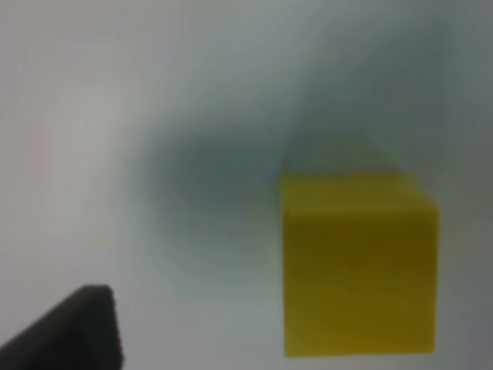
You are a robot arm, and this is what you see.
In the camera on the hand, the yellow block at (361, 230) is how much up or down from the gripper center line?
0.7 centimetres up
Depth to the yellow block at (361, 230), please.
13.8 centimetres
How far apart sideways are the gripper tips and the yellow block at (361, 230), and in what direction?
1.4 centimetres to the right
